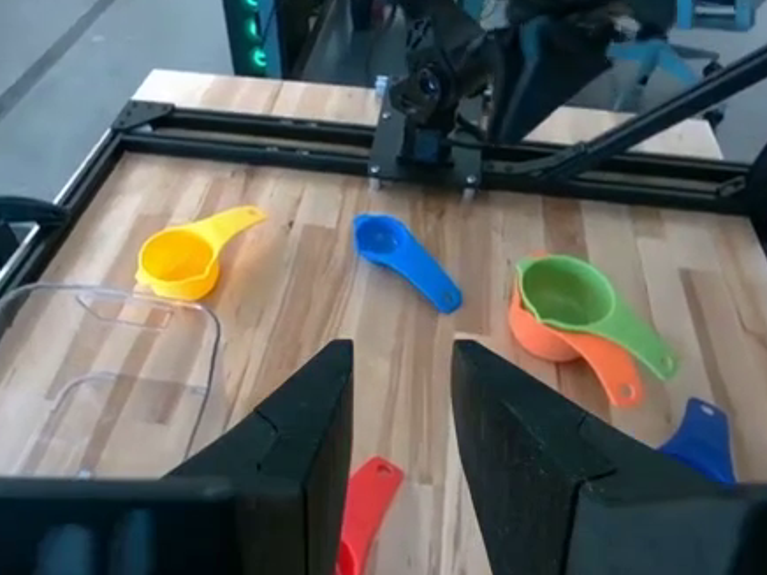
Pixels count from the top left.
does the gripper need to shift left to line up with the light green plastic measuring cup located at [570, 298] no
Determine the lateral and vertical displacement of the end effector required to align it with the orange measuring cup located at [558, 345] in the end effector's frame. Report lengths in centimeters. right by 15.8 centimeters; down by 16.8 centimeters
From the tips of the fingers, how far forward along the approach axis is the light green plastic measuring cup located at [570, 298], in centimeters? 38.2 centimeters
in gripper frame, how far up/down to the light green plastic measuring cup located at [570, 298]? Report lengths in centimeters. down by 14.6 centimeters
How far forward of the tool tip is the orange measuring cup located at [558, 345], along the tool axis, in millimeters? 331 millimeters
